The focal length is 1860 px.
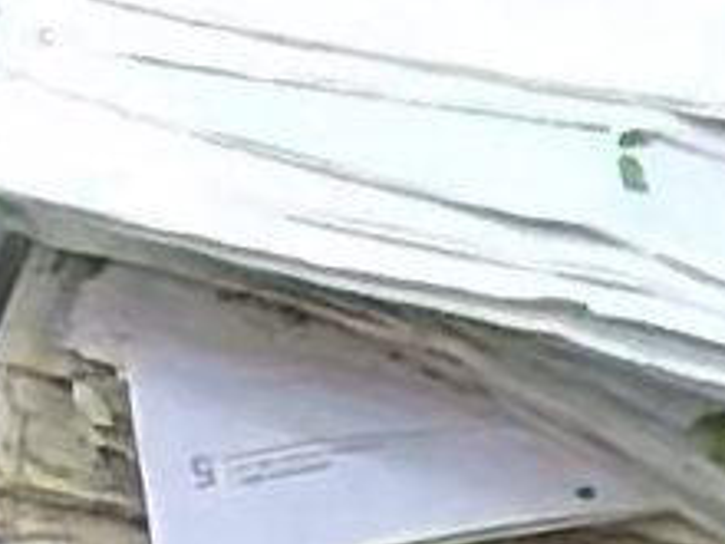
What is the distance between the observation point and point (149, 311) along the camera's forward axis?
578 mm

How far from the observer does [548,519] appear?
54.6 centimetres

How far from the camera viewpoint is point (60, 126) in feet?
1.712

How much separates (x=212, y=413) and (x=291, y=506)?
3.8 cm

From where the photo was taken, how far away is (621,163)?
1.655 feet

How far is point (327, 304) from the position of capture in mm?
569

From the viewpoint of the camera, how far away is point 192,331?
1.885ft

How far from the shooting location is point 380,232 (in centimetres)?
49.7

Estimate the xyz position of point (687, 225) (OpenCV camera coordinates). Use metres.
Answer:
(0.084, -0.012, 0.495)

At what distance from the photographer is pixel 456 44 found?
534 millimetres

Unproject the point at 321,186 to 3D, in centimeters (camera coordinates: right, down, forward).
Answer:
(-1.1, -2.3, 50.6)

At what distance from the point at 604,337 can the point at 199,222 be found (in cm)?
11.1

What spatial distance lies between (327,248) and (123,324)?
10.5 cm

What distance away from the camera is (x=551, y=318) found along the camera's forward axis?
0.483 m

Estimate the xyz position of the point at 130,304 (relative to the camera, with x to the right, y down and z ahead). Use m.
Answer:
(-0.073, 0.010, 0.580)

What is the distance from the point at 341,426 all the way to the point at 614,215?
0.111 metres
